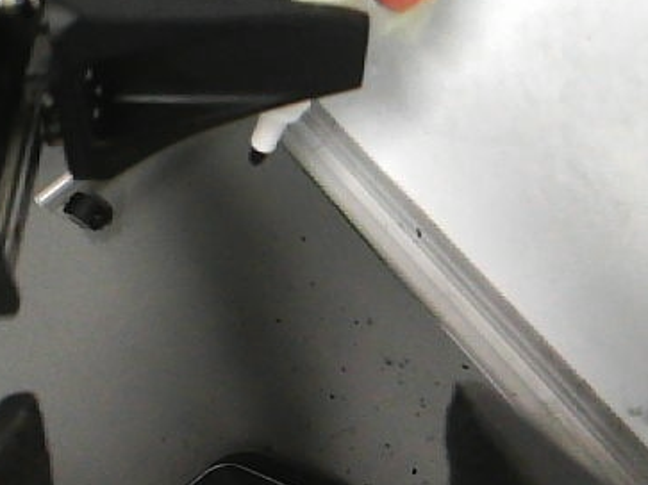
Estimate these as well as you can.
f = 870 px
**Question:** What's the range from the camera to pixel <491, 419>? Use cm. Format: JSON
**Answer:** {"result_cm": 10.2}

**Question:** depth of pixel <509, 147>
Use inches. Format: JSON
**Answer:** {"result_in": 9.1}

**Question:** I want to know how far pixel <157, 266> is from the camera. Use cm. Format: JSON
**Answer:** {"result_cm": 121.7}

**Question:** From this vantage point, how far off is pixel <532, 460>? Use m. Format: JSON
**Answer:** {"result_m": 0.092}

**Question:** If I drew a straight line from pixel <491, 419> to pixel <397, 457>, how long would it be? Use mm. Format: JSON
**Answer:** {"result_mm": 991}

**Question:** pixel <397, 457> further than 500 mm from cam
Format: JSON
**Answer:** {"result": true}

